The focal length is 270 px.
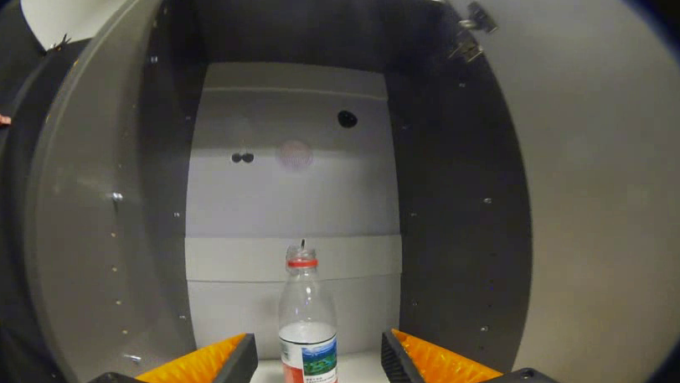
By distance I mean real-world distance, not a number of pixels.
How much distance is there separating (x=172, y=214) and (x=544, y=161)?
429 millimetres

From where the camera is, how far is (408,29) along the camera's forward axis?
348 millimetres

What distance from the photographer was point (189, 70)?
335 mm

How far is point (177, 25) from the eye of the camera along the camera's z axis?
0.786 ft

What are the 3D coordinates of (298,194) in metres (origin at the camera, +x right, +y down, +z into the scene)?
(-0.066, 0.004, 0.423)

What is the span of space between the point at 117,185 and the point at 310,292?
21.9 centimetres

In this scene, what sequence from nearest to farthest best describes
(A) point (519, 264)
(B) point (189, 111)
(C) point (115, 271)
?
(C) point (115, 271) < (A) point (519, 264) < (B) point (189, 111)

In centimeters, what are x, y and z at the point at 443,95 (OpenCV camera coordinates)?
(14.3, -15.0, 32.7)

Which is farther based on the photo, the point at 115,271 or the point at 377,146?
the point at 377,146

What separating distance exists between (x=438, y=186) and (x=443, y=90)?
5.97 inches

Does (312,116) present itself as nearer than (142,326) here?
No

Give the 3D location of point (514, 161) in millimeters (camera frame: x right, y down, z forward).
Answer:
(166, -35, 214)

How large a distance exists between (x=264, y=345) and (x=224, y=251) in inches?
7.39

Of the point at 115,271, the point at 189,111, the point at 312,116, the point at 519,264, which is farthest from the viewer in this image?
the point at 312,116

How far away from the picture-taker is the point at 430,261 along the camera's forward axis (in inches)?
14.16

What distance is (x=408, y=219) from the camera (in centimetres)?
42.8

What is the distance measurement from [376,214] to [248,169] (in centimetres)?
22.8

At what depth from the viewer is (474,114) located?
27.0 centimetres

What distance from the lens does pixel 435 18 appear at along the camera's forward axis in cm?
29.3

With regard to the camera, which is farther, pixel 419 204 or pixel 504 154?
pixel 419 204

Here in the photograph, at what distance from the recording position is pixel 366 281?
41.2cm

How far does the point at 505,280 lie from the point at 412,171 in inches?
9.85

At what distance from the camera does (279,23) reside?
0.337 metres
